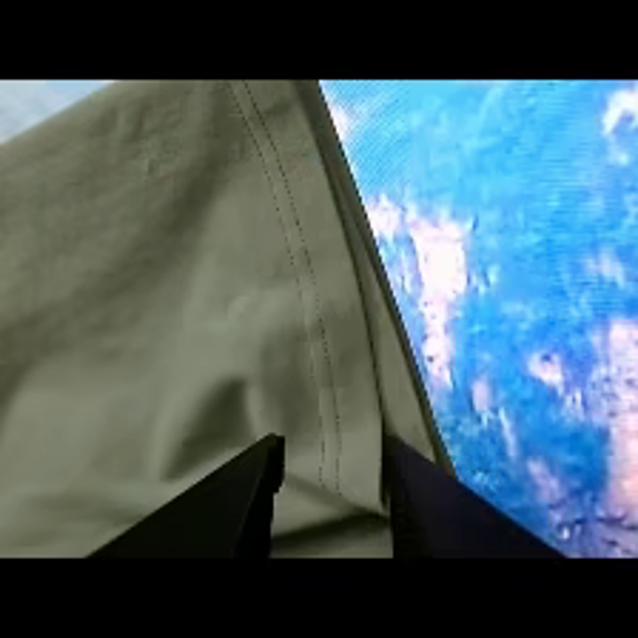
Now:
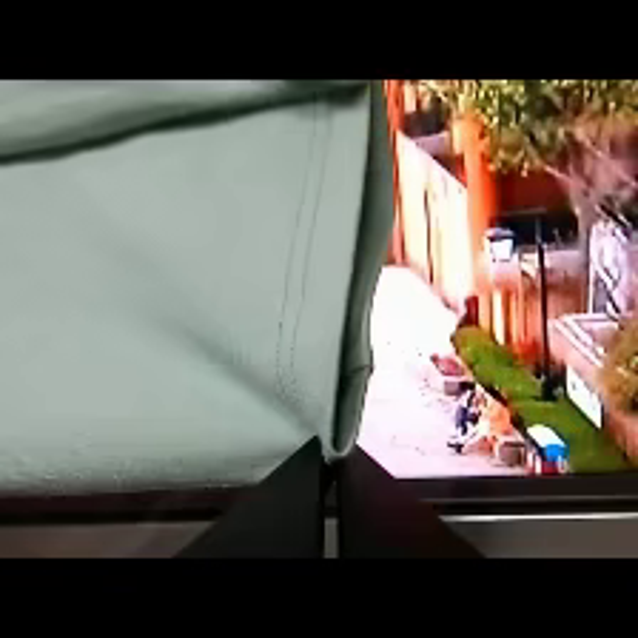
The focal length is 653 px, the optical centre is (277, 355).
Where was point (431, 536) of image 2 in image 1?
on the gripper
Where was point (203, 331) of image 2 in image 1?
out of view
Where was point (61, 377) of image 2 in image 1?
out of view
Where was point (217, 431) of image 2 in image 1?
out of view
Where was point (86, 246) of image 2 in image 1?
out of view
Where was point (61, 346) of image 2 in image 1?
out of view
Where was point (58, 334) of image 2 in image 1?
out of view
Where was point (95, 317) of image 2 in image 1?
out of view
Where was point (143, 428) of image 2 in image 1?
out of view
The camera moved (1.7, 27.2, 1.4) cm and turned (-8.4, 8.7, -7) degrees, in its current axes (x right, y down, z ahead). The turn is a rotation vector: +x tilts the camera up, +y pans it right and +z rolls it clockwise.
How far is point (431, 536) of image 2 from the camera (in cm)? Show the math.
In image 1: it moves with the camera, so can't triangulate
Depth ~ 10.9 cm
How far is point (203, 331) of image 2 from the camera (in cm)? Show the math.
In image 1: out of view, so can't triangulate
Depth ~ 19.5 cm
